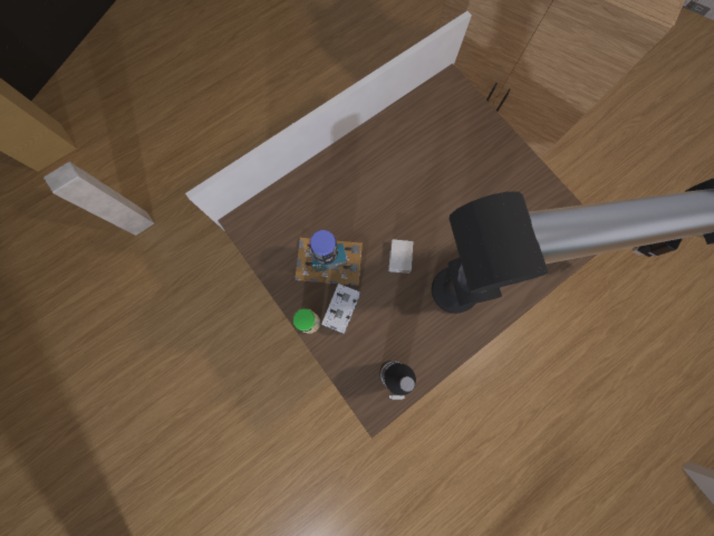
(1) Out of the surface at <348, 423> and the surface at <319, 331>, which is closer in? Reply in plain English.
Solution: Of the surface at <348, 423> and the surface at <319, 331>, the shallower in depth is the surface at <319, 331>.
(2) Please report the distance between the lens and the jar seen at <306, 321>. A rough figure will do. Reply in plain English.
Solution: The estimated depth of the jar seen at <306, 321> from the camera is 0.97 m.
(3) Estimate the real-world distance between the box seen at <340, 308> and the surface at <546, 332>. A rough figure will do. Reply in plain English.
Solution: The real-world distance between the box seen at <340, 308> and the surface at <546, 332> is approximately 1.36 m.
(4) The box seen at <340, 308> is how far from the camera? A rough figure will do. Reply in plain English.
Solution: The distance from the camera to the box seen at <340, 308> is 1.05 m.
